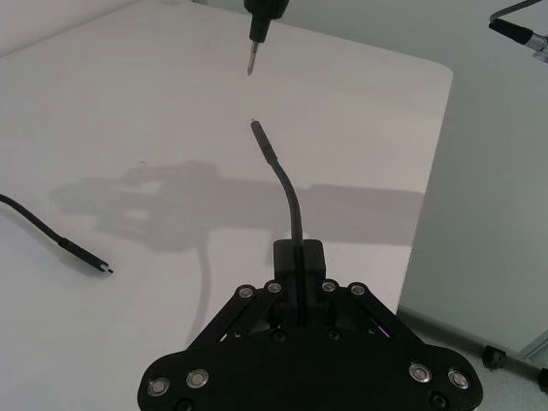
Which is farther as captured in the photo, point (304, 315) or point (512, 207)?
point (512, 207)

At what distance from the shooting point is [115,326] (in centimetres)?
22.9

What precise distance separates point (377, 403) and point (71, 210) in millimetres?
272

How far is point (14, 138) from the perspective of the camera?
35.4cm

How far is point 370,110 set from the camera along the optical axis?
16.57 inches

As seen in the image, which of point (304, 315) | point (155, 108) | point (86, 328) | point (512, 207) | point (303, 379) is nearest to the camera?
point (303, 379)

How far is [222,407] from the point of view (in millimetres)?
93

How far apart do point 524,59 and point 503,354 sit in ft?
2.722

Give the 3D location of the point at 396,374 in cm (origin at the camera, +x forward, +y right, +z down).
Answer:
(9.9, 3.3, 4.5)

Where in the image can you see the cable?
(287,191)

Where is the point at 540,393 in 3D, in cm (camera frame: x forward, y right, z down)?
(100.9, 73.2, 51.5)

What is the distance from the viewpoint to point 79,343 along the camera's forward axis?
0.728 feet

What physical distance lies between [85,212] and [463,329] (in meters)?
1.033

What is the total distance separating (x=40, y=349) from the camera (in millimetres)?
220

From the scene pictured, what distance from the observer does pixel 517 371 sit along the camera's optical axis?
3.426 ft

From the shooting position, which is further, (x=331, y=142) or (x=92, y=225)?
(x=331, y=142)

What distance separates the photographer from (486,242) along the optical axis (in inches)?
31.95

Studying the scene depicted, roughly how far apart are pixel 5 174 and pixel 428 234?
79.4cm
